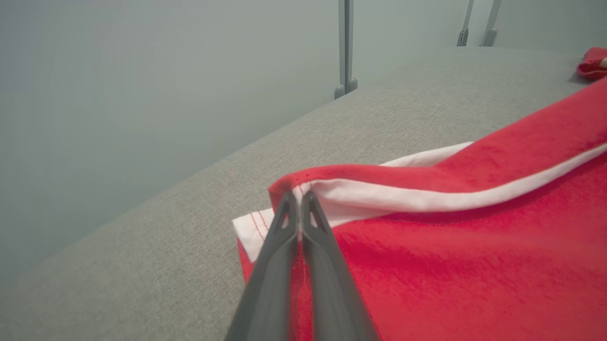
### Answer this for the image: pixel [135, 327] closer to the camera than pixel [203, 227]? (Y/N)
Y

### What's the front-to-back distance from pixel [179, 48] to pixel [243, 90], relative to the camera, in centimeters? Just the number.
12

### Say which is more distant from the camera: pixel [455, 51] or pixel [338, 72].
pixel [338, 72]

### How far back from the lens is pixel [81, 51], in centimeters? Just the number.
31

